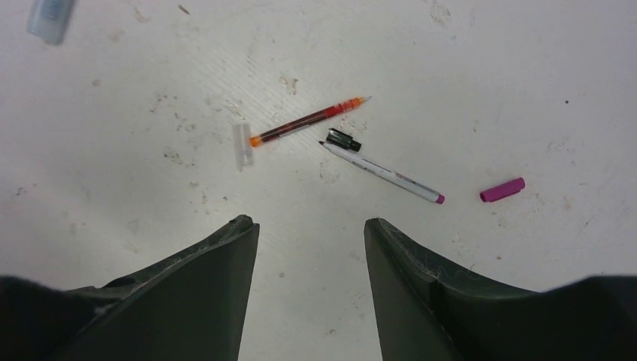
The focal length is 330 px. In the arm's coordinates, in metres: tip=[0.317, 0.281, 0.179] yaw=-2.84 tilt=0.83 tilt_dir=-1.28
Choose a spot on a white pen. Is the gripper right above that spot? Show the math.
White pen: pixel (368, 165)
Spot straight below the gripper: (309, 190)
Offset right in the picture ≈ 0.056 m
Offset up in the picture ≈ 0.025 m
Picture right, in the arm's axes = (cos(yaw), sin(yaw)) = (cos(-2.84), sin(-2.84)) = (-0.955, -0.297)
Picture up, in the arm's axes = (-sin(yaw), cos(yaw)) = (0.297, -0.955)
Move = offset right × picture right + offset up × picture up = 0.056 × (-0.955, -0.297) + 0.025 × (0.297, -0.955) = (-0.046, -0.041) m
Target = tip + move = (0.317, 0.281) + (-0.046, -0.041) = (0.271, 0.240) m
Length of the move = √((-0.046)² + (-0.041)²) = 0.062 m
Lined up (within 0.02 m)? 0.062 ≥ 0.02, so no
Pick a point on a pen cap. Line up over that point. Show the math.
Pen cap: pixel (339, 138)
Spot straight below the gripper: (309, 190)
Offset right in the picture ≈ 0.027 m
Offset up in the picture ≈ 0.050 m
Picture right, in the arm's axes = (cos(yaw), sin(yaw)) = (cos(-2.84), sin(-2.84)) = (-0.955, -0.297)
Picture up, in the arm's axes = (-sin(yaw), cos(yaw)) = (0.297, -0.955)
Move = offset right × picture right + offset up × picture up = 0.027 × (-0.955, -0.297) + 0.050 × (0.297, -0.955) = (-0.011, -0.056) m
Target = tip + move = (0.317, 0.281) + (-0.011, -0.056) = (0.306, 0.225) m
Length of the move = √((-0.011)² + (-0.056)²) = 0.057 m
Already lined up (within 0.02 m)? 0.057 ≥ 0.02, so no
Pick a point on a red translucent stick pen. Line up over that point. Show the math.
Red translucent stick pen: pixel (350, 104)
Spot straight below the gripper: (309, 190)
Offset right in the picture ≈ 0.038 m
Offset up in the picture ≈ 0.082 m
Picture right, in the arm's axes = (cos(yaw), sin(yaw)) = (cos(-2.84), sin(-2.84)) = (-0.955, -0.297)
Picture up, in the arm's axes = (-sin(yaw), cos(yaw)) = (0.297, -0.955)
Move = offset right × picture right + offset up × picture up = 0.038 × (-0.955, -0.297) + 0.082 × (0.297, -0.955) = (-0.012, -0.090) m
Target = tip + move = (0.317, 0.281) + (-0.012, -0.090) = (0.305, 0.191) m
Length of the move = √((-0.012)² + (-0.090)²) = 0.091 m
Already lined up (within 0.02 m)? 0.091 ≥ 0.02, so no
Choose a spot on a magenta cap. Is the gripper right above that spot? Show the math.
Magenta cap: pixel (514, 186)
Spot straight below the gripper: (309, 190)
Offset right in the picture ≈ 0.199 m
Offset up in the picture ≈ 0.005 m
Picture right, in the arm's axes = (cos(yaw), sin(yaw)) = (cos(-2.84), sin(-2.84)) = (-0.955, -0.297)
Picture up, in the arm's axes = (-sin(yaw), cos(yaw)) = (0.297, -0.955)
Move = offset right × picture right + offset up × picture up = 0.199 × (-0.955, -0.297) + 0.005 × (0.297, -0.955) = (-0.189, -0.064) m
Target = tip + move = (0.317, 0.281) + (-0.189, -0.064) = (0.128, 0.217) m
Length of the move = √((-0.189)² + (-0.064)²) = 0.200 m
Lined up (within 0.02 m)? 0.200 ≥ 0.02, so no
